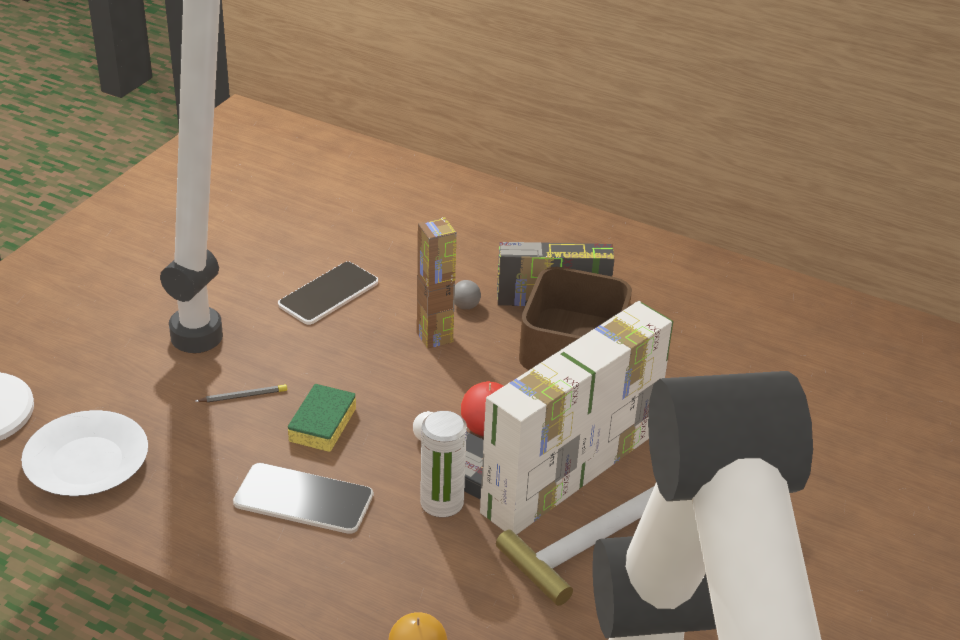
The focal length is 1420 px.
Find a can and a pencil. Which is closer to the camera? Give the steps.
Can: at (443, 463), depth ≈ 167.3 cm
Pencil: at (243, 393), depth ≈ 188.8 cm
Depths: 167.3 < 188.8
Answer: can
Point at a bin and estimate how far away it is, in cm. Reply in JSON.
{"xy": [567, 310], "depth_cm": 206.3}
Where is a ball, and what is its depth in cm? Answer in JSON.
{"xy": [467, 294], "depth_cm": 203.2}
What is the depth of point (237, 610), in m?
1.610
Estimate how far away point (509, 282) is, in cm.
204.5
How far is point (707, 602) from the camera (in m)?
1.367
